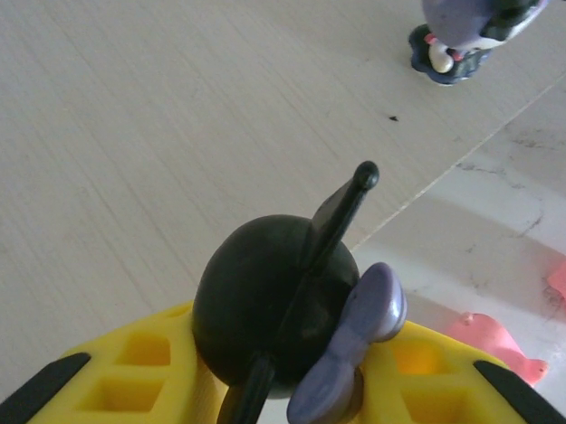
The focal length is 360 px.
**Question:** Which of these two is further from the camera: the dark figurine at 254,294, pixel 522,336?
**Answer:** Pixel 522,336 is the more distant one.

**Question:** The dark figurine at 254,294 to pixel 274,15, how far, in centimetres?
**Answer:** Just about 12.2 cm.

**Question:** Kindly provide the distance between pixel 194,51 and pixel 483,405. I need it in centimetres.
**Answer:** Somewhere around 14.2 cm.

